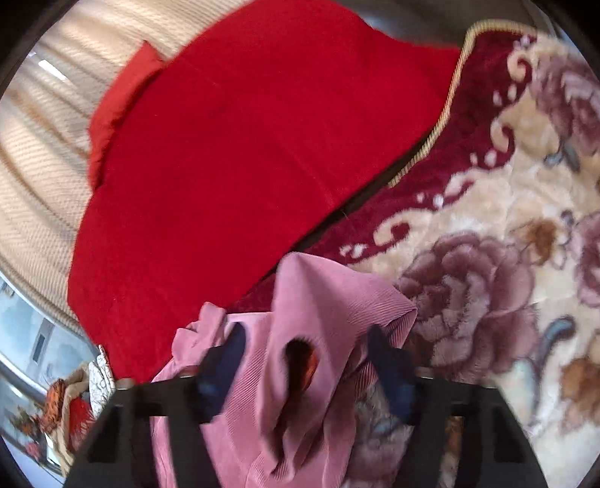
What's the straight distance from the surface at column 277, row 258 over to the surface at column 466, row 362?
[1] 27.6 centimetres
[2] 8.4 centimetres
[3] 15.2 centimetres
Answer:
1
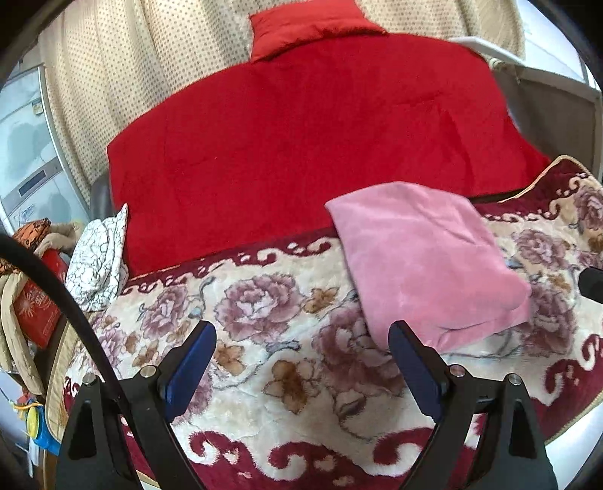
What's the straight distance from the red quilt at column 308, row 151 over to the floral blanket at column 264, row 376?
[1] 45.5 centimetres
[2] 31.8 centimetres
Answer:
1
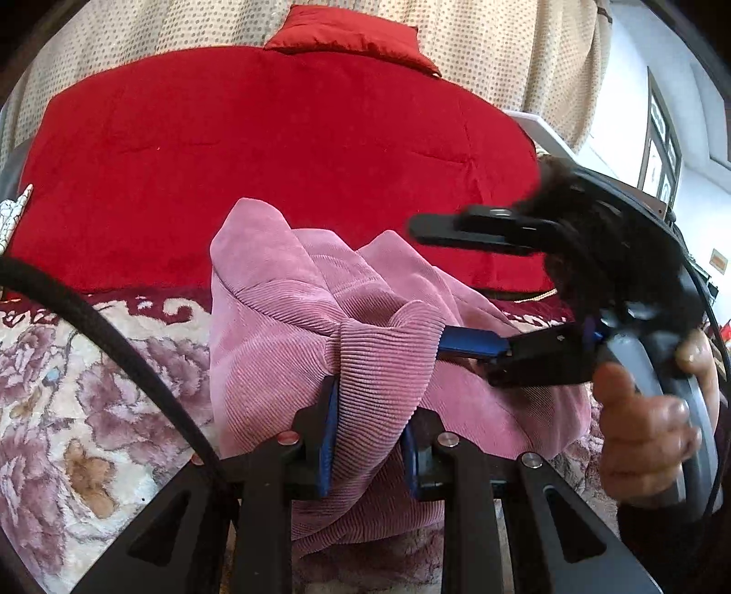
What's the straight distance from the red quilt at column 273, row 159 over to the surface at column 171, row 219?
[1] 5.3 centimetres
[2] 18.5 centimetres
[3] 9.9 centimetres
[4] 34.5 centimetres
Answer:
2
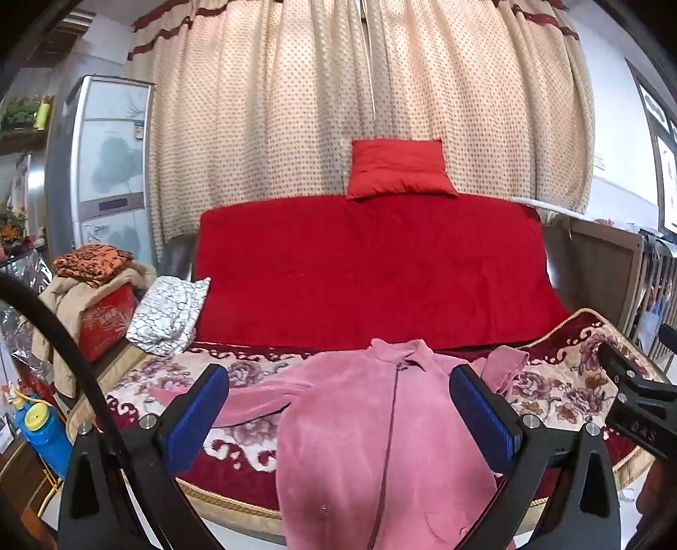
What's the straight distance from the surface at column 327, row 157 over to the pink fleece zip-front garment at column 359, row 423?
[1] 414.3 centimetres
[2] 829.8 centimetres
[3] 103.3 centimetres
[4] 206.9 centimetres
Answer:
3
